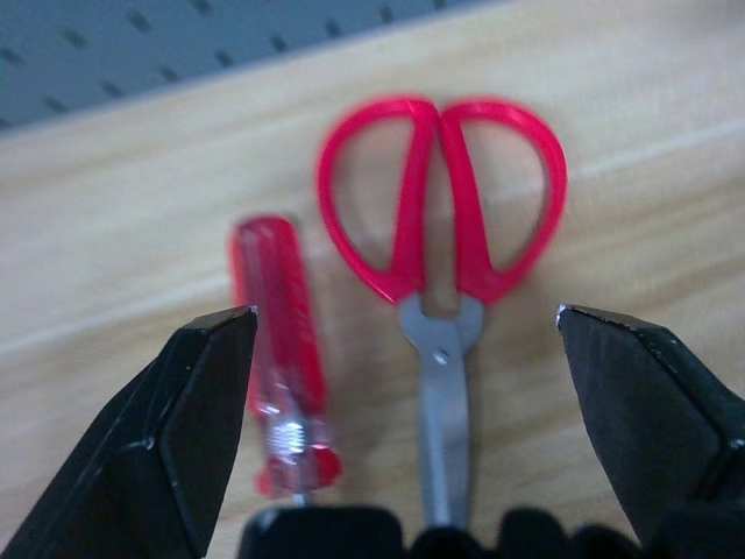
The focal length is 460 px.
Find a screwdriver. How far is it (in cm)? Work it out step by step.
Position in the image: (277, 338)
Endpoints: (266, 216), (302, 495)
Span in pixels = √((302 − 266)² + (495 − 216)²) = 281 px
Actual span ≈ 8.7 cm
Distance = focal length × actual span / span in pixels = 460 × 8.7 / 281 = 14.2 cm
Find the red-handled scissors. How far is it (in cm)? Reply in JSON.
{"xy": [469, 221], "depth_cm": 15.6}
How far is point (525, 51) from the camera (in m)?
0.191
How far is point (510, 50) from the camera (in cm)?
19.1
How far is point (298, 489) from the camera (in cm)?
12.1
